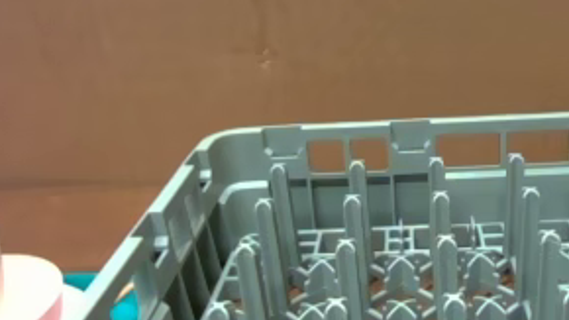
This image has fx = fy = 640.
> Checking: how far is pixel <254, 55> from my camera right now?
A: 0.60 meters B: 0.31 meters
A
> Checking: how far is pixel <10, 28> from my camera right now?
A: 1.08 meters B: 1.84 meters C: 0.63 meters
C
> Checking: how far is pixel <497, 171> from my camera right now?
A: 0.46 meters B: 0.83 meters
A
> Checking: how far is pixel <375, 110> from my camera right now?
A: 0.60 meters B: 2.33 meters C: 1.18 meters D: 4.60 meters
A
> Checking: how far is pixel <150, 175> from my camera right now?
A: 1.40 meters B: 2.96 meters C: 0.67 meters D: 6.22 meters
C
